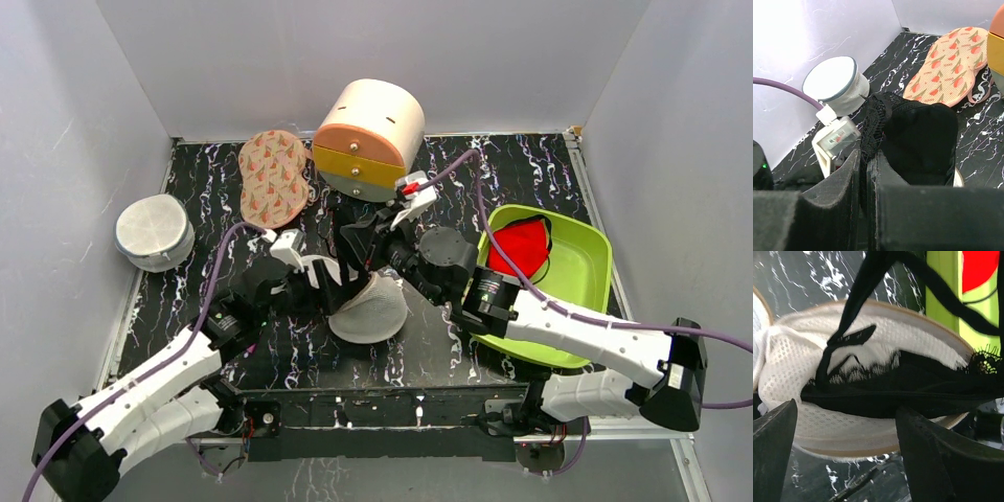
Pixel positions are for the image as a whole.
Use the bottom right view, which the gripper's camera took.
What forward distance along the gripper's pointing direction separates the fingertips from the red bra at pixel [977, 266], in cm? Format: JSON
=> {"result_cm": 35.3}
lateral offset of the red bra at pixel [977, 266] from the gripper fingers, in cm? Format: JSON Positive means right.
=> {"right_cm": 24.4}
